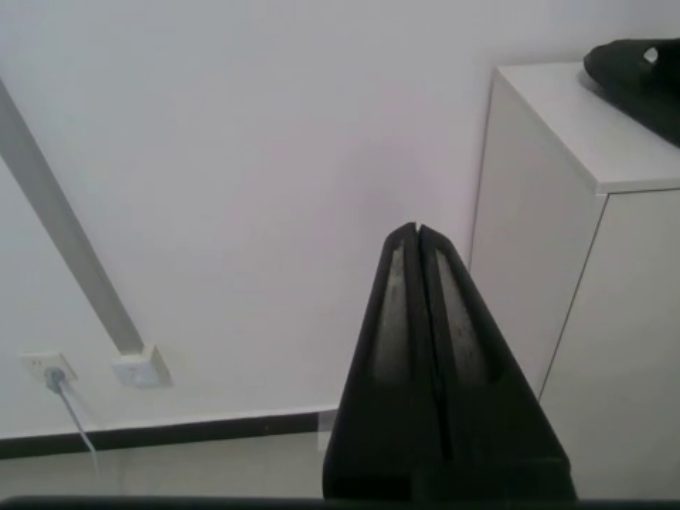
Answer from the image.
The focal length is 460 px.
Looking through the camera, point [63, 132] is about 567 mm away.
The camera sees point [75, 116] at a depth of 555 mm.
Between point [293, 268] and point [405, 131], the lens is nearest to point [405, 131].
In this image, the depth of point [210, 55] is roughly 514 mm.
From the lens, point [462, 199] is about 625 mm away.
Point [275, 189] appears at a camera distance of 615 mm.
